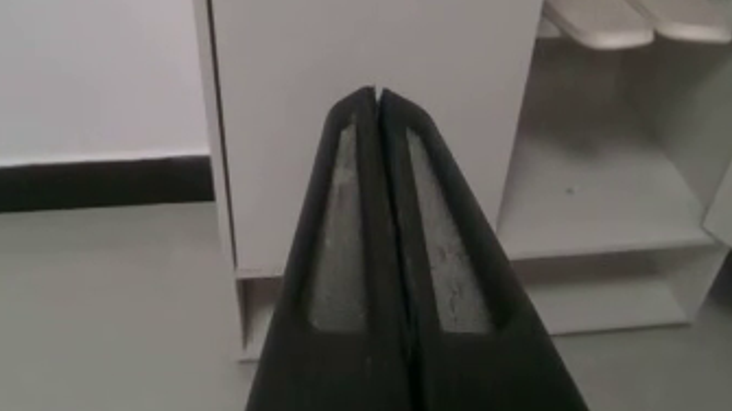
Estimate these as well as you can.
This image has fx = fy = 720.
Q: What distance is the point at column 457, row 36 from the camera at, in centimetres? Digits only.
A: 51
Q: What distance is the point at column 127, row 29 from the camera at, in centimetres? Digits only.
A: 75
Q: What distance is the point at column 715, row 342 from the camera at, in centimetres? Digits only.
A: 81
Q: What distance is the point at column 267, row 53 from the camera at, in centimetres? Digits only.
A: 49
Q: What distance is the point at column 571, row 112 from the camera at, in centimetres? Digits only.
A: 85
